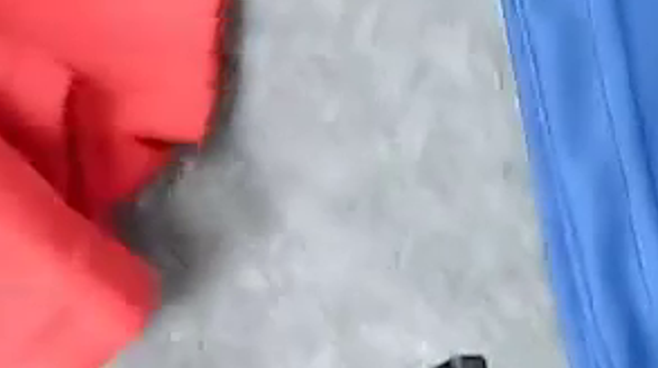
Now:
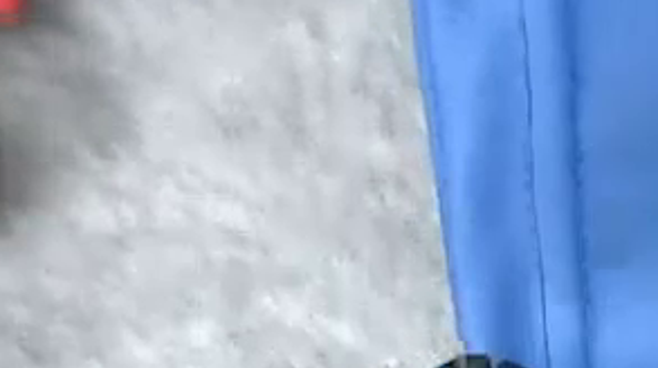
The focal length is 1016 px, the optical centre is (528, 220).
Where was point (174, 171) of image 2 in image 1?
[305, 246]
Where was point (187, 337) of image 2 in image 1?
[315, 366]
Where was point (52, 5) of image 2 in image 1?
[227, 140]
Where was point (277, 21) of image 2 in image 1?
[370, 138]
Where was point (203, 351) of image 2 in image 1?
out of view
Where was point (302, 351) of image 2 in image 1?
out of view
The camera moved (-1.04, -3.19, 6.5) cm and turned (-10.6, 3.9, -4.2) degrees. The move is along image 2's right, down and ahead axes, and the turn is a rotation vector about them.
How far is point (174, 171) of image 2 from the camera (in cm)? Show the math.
Same point in image 1: (305, 246)
Lens distortion: small
Without the rotation = (305, 246) rotated by (10.6, -3.9, 4.2) degrees = (233, 36)
Disparity in y = 36 - 171 = -135 px
Pixels from centre = 36 - 220 = -184 px
Depth = (focal length * move down - pixels from centre * move ahead) / disparity = (1016 * (-3.19) - (-184) * 6.5) / (-135) = (-3241.04 - (-1196)) / (-135) = -2045.04 / (-135) = 15.1 cm
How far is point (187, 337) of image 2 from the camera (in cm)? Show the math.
Same point in image 1: (315, 366)
Lens distortion: small
Without the rotation = (315, 366) rotated by (10.6, -3.9, 4.2) degrees = (240, 159)
Disparity in y = 159 - 337 = -178 px
Pixels from centre = 159 - 220 = -61 px
Depth = (focal length * move down - pixels from centre * move ahead) / disparity = (1016 * (-3.19) - (-61) * 6.5) / (-178) = (-3241.04 - (-396.5)) / (-178) = -2844.54 / (-178) = 16.0 cm
